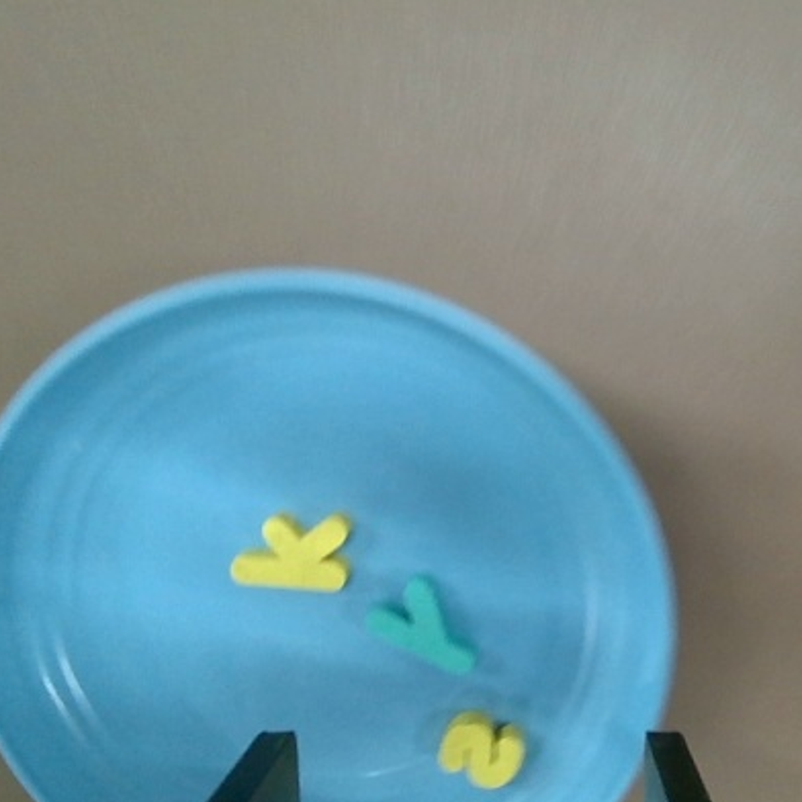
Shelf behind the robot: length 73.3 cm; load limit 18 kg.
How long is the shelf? 73.3 cm
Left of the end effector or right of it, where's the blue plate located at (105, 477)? left
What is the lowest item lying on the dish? A small yellow curvy letter-like piece
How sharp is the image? Slightly soft and grainy
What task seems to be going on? A gripper seems to be picking up or placing small letter-shaped pieces on a dish.
